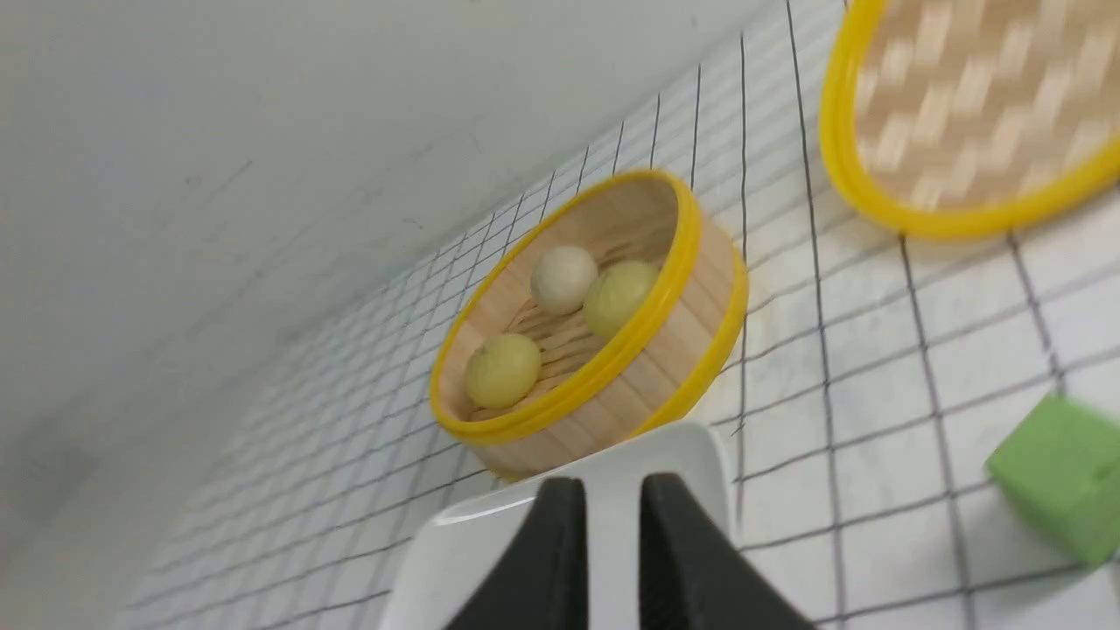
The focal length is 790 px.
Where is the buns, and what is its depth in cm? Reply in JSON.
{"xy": [564, 278], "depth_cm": 50.3}
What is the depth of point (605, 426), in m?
0.418
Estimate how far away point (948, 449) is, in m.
0.311
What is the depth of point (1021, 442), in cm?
24.7
